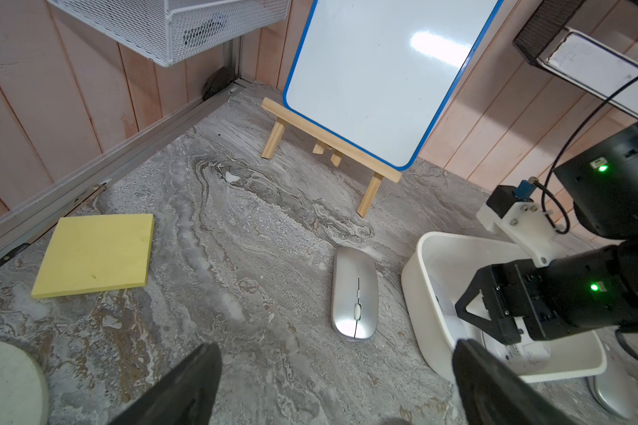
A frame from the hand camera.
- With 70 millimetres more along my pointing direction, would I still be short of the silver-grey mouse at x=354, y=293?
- yes
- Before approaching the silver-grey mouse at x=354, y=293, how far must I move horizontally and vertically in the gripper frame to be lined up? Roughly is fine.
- 0.02 metres right, then 0.12 metres down
